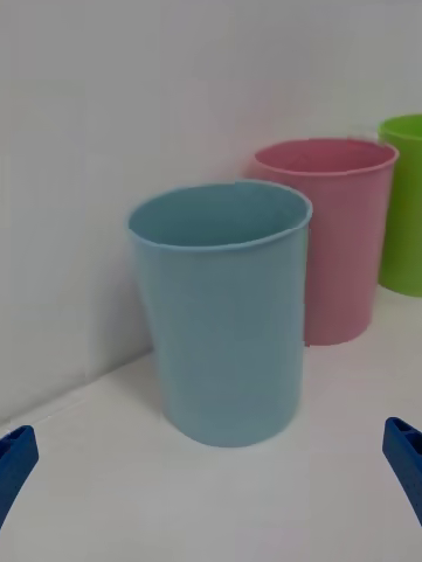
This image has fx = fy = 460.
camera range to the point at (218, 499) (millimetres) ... 406
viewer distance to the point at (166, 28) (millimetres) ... 469
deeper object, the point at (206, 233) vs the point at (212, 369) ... point at (206, 233)
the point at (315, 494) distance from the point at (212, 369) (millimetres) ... 147
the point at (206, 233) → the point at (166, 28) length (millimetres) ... 206
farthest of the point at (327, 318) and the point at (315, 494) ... point at (327, 318)
